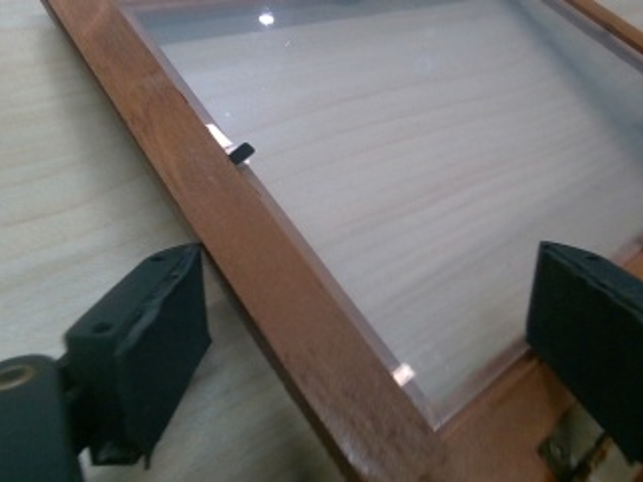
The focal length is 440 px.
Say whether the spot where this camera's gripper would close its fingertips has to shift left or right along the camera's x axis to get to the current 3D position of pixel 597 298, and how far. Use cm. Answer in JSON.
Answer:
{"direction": "right", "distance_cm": 3.8}

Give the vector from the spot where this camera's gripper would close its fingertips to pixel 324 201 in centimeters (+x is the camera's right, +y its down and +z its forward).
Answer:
(-0.9, -2.1, 4.1)

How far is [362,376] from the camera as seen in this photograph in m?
0.08

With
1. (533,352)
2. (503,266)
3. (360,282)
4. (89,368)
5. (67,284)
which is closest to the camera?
(89,368)

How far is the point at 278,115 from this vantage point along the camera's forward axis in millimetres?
165

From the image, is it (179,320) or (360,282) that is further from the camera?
(360,282)

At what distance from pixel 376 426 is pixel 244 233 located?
0.145ft

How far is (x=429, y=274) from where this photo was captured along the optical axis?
0.16 meters

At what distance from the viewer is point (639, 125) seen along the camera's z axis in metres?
0.25

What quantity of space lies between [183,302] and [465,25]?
0.23 metres

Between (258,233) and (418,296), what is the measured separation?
7.9 centimetres

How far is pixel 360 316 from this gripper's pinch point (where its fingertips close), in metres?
0.02

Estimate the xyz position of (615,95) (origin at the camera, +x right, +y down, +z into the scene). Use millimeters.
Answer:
(177, -88, 259)

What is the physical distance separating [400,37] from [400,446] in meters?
0.20

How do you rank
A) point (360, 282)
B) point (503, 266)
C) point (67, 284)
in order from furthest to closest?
1. point (503, 266)
2. point (360, 282)
3. point (67, 284)

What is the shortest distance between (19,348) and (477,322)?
13.7 centimetres

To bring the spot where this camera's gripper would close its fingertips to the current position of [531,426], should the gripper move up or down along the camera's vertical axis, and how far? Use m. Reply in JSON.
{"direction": "down", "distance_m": 0.028}

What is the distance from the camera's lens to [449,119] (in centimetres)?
19.7

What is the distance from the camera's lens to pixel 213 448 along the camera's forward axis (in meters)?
0.11

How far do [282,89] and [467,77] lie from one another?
101mm

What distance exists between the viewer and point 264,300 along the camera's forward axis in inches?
3.24

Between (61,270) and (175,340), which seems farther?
(61,270)

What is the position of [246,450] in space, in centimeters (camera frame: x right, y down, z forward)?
(-1.9, 5.4, 11.2)

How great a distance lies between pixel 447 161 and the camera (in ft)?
0.61

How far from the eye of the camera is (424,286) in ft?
0.50

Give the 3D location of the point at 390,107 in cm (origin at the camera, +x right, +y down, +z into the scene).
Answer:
(3.0, -5.8, 18.8)

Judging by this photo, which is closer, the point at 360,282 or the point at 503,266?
the point at 360,282
